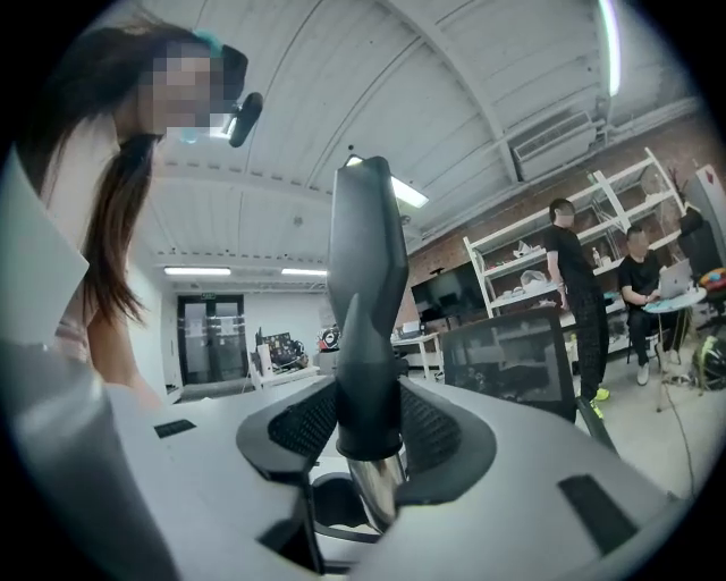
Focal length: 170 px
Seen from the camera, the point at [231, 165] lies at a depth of 1.32 m.
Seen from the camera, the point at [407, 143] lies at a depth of 1.61 m.
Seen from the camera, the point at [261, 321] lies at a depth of 4.54 m.
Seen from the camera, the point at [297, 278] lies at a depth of 4.64 m.
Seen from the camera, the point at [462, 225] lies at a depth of 2.95 m.
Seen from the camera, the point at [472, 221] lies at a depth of 2.79 m.
